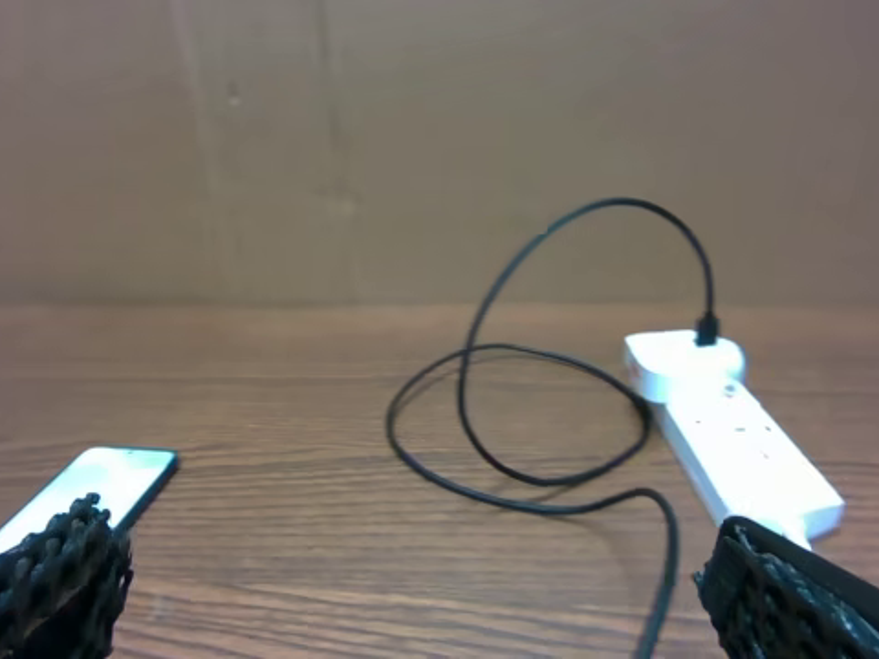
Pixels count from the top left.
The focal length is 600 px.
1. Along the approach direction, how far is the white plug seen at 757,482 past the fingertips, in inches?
7.5 inches
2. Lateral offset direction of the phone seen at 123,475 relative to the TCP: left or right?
left
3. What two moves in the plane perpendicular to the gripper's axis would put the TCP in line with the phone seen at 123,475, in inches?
left 8.0 inches, then down 7.2 inches
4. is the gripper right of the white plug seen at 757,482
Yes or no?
no
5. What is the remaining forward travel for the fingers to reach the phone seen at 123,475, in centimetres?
24.4 centimetres
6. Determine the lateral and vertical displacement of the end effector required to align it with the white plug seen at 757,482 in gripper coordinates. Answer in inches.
right 7.2 inches, then down 5.6 inches
